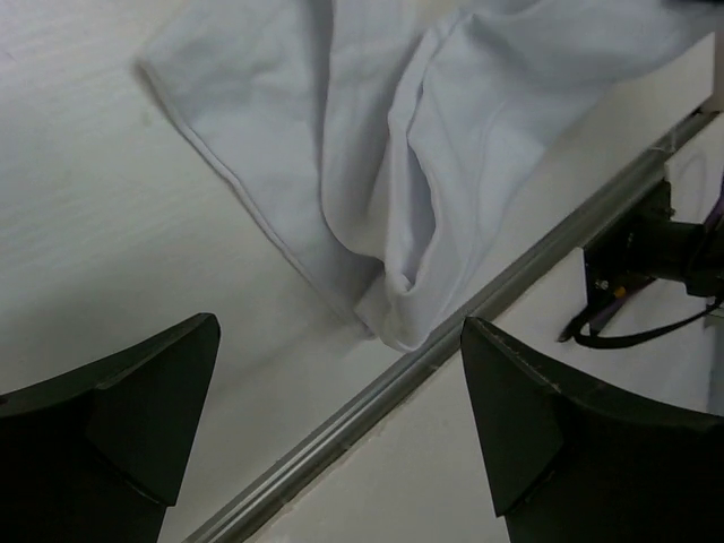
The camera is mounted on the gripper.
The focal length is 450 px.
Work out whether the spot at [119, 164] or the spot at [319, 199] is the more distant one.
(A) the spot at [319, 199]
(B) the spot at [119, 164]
A
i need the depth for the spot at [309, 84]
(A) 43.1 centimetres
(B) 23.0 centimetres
B
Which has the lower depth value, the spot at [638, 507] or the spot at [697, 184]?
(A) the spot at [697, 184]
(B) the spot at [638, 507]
B
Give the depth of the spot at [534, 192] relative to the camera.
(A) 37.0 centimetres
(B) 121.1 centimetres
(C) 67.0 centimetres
A
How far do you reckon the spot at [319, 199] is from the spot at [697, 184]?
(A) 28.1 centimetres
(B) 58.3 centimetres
B
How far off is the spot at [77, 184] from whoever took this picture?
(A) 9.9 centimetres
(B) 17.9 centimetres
B
